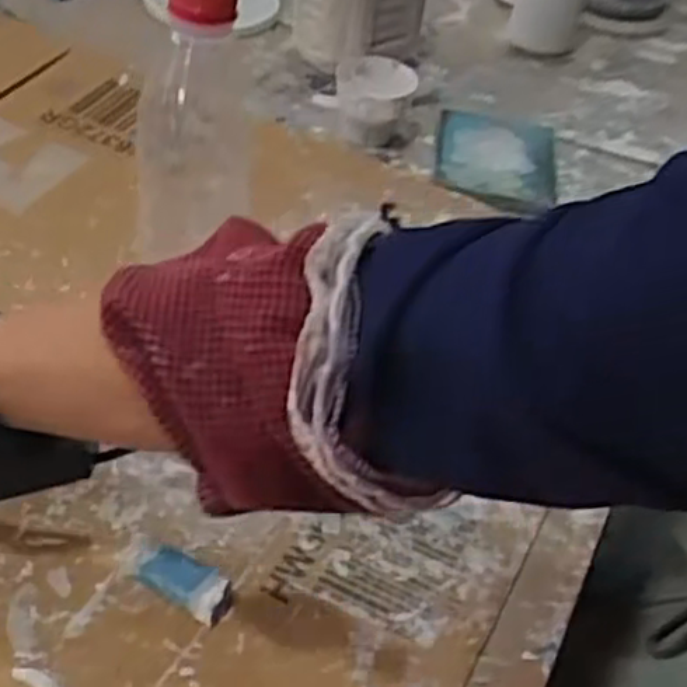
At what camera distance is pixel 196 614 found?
1.494 feet

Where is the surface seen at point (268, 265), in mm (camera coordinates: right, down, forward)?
(-26, -26, 343)

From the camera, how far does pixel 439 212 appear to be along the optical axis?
0.767 m

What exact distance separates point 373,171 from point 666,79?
14.33 inches

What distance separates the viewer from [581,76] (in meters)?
0.974

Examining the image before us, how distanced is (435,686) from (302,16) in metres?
0.611

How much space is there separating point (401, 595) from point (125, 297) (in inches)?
8.65

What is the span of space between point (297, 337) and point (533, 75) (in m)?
0.711

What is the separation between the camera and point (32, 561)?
0.471 m

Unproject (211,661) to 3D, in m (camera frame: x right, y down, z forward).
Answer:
(-0.061, 0.146, 0.446)

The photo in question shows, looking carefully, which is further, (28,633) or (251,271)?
(28,633)

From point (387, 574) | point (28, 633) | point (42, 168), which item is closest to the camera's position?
point (28, 633)

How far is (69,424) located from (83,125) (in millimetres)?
425

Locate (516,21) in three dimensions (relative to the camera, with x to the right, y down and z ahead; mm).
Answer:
(158, -294, 978)

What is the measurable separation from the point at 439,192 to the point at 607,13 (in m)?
0.384

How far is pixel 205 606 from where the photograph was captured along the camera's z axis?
1.487 ft

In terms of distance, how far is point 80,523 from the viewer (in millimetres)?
496

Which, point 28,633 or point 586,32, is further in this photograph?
point 586,32

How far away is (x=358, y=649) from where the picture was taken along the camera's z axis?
46.4 centimetres

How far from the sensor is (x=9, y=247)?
2.091 ft

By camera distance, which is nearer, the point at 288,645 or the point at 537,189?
the point at 288,645

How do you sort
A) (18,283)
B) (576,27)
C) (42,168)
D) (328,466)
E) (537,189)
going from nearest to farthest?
(328,466) < (18,283) < (42,168) < (537,189) < (576,27)

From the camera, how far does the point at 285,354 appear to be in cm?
33.1
